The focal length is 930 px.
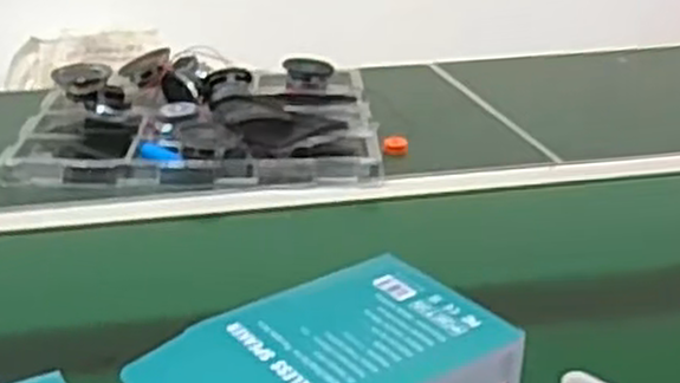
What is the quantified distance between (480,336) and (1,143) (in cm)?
78.0

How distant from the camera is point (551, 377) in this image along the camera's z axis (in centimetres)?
85.3

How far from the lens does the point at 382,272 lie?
425mm

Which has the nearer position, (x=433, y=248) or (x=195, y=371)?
(x=195, y=371)

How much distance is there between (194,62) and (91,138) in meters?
0.236

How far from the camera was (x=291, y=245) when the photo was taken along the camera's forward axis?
952 mm

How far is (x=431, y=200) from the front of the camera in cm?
95.3

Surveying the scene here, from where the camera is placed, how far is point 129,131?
1.031 metres

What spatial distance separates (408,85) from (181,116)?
1.450 ft

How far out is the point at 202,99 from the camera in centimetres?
110.3

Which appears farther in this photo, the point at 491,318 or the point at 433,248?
the point at 433,248

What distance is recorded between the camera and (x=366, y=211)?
0.953 metres

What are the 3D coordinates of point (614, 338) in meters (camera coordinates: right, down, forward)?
(0.239, 0.130, 0.853)

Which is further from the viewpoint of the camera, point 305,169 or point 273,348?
point 305,169

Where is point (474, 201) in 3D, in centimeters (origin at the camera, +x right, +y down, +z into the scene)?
(13.3, 1.0, 95.0)

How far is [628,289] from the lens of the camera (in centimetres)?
86.2

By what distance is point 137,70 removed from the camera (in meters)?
1.188

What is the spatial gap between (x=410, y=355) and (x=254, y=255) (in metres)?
0.595

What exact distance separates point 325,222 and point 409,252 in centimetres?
9.0

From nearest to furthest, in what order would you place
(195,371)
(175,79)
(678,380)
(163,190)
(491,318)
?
(195,371) → (491,318) → (678,380) → (163,190) → (175,79)

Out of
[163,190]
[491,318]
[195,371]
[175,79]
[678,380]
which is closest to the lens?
[195,371]

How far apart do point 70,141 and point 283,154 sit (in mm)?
243

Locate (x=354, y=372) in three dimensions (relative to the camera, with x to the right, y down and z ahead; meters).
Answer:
(0.005, 0.069, 0.354)
